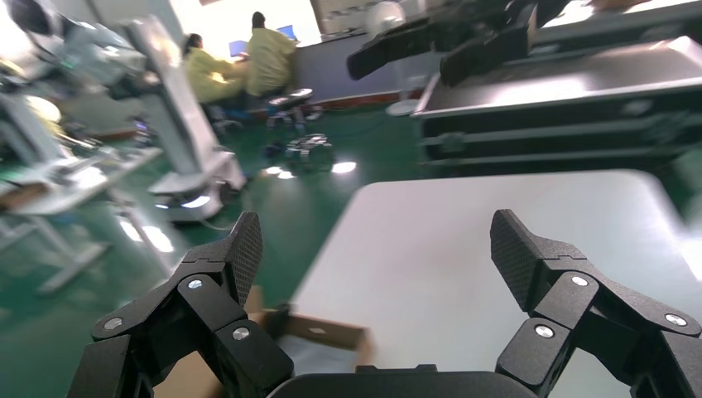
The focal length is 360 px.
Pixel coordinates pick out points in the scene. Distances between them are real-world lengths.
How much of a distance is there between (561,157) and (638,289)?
144.9 centimetres

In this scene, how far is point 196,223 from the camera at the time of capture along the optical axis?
2.503m

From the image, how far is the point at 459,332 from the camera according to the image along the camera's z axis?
487 millimetres

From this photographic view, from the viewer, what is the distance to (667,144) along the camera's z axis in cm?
152.2

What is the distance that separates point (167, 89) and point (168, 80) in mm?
57

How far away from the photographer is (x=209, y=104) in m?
3.896

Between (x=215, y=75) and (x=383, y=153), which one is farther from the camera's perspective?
(x=215, y=75)

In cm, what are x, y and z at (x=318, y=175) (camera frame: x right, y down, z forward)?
(-25.0, -20.9, 268.2)

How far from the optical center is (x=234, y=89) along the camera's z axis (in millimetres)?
3768

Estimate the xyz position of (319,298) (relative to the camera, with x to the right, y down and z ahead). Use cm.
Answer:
(-5.5, 16.3, 61.7)

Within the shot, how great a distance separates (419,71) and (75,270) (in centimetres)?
309.6

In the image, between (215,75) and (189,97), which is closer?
(189,97)

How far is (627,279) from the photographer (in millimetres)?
477

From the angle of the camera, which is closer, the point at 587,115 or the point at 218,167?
the point at 587,115

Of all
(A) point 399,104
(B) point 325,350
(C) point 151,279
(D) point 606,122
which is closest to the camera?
(B) point 325,350

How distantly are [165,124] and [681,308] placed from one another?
261.8cm

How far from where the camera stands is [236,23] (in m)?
3.816

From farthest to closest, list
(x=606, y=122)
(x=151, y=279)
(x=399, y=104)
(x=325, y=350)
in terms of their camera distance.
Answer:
(x=399, y=104), (x=151, y=279), (x=606, y=122), (x=325, y=350)

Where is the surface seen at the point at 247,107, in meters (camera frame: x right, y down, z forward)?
(-1.215, -1.113, 4.166)

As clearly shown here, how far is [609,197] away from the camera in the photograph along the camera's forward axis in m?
0.611

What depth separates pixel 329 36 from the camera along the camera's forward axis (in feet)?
11.445

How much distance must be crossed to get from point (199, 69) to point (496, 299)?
12.936 feet

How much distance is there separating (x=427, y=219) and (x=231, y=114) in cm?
394.5
